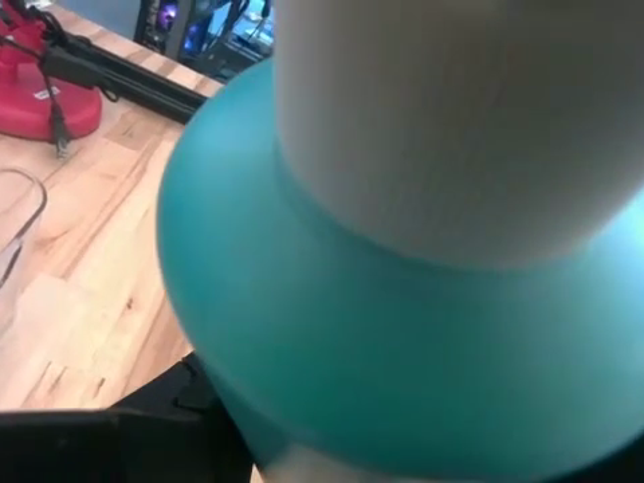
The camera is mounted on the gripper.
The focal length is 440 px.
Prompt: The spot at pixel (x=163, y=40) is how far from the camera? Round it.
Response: Roughly 218 cm.

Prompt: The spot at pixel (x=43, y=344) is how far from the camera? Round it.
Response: Roughly 31 cm.

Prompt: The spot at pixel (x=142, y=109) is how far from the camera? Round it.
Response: Roughly 59 cm.

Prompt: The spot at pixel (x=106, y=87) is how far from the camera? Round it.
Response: Roughly 57 cm.

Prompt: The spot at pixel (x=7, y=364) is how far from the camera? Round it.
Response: Roughly 29 cm.

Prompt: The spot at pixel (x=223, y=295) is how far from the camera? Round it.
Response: Roughly 5 cm.

